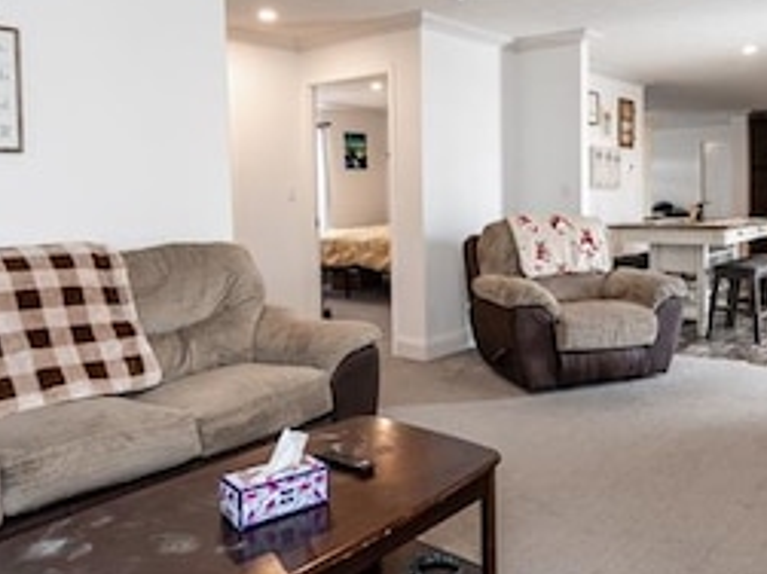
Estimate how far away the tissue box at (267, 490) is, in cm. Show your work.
Opposite edges: (218, 507), (329, 473)
True span ≈ 26.5 cm
Apparent span = √((329 - 218)² + (507 - 473)²) = 116 px
Focal length ≈ 750 px
Depth = focal length · true span / apparent span = 750 · 26.5 / 116 = 171.3 cm
